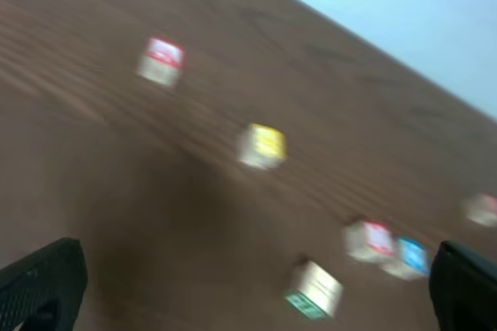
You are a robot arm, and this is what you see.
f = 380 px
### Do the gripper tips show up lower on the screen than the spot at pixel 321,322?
no

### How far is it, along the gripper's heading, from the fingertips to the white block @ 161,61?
0.280 metres

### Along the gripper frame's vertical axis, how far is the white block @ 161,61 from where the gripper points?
0.030 metres down

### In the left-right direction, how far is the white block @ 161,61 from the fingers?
0.090 metres to the left

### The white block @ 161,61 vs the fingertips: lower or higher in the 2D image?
higher

